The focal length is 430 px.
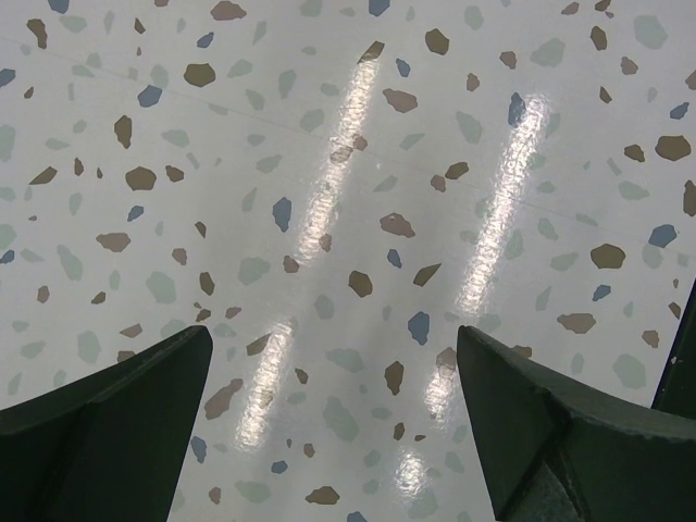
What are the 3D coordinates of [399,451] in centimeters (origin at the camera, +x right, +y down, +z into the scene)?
(2.6, 10.8, 24.4)

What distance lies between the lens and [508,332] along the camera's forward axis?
240 mm

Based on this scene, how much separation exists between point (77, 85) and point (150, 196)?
0.082 metres

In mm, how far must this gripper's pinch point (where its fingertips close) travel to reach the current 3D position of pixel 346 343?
100

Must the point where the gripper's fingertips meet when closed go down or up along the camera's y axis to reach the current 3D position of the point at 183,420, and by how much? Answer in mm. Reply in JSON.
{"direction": "down", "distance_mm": 21}

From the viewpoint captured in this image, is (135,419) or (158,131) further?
(158,131)

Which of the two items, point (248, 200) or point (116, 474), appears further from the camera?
point (248, 200)

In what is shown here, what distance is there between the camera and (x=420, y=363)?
0.798 ft

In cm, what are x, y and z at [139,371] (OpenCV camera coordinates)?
(-5.1, 2.5, 9.9)

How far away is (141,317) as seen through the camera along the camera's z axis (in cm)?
25.2

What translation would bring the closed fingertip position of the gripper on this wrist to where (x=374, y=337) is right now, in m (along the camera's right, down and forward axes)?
(0.019, 0.018, 0.096)

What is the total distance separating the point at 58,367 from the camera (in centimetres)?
25.5

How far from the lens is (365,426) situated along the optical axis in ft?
0.804

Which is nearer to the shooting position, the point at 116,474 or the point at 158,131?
the point at 116,474

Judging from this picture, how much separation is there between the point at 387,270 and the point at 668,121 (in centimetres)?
17.8

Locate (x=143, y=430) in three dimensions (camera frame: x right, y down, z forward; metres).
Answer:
(-0.050, 0.039, 0.099)

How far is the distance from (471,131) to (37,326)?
0.284 m

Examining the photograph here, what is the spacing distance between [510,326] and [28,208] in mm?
296

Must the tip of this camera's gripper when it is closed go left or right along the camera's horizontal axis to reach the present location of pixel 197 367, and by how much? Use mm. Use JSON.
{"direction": "left", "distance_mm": 42}

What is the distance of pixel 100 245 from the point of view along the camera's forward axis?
0.253 meters

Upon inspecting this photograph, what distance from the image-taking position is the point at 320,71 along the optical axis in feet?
0.806

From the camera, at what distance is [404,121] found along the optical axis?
24.3 cm

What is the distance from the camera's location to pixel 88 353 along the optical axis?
254 millimetres

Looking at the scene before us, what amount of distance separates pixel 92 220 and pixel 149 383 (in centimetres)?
19.3

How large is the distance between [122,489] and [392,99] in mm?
222
